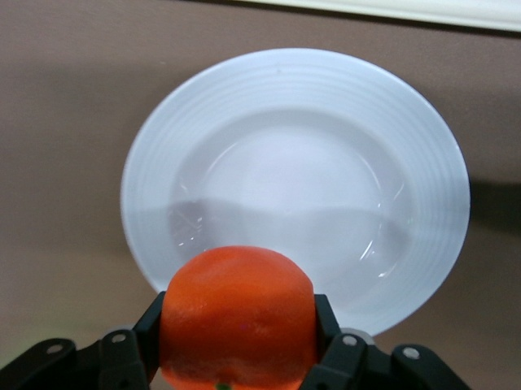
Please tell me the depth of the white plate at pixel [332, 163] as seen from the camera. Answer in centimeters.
20.0 cm

